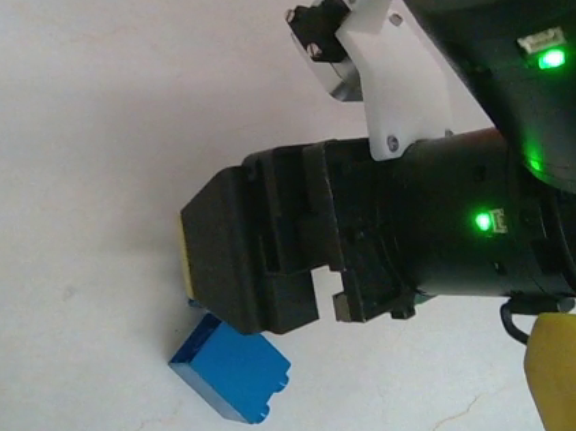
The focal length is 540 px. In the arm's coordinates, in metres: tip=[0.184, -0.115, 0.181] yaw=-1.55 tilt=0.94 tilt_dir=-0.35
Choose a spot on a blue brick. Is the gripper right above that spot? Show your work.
Blue brick: at (238, 370)
Spot straight below the gripper: (84, 362)
Error right in the picture ≈ 0.061 m
Error up in the picture ≈ -0.003 m
Picture right, in the arm's axes = (cos(yaw), sin(yaw)) = (cos(-1.55), sin(-1.55)) = (0.021, -1.000)
Picture up, in the arm's axes = (-sin(yaw), cos(yaw)) = (1.000, 0.021)
Move = error right · picture right + error up · picture up = 0.061 · (0.021, -1.000) + (-0.003) · (1.000, 0.021) = (-0.002, -0.061) m
Goal = tip + move = (0.184, -0.115) + (-0.002, -0.061) = (0.182, -0.176) m
Distance to move = √((-0.002)² + (-0.061)²) = 0.061 m
Lined up (within 0.02 m)? 0.061 ≥ 0.02, so no
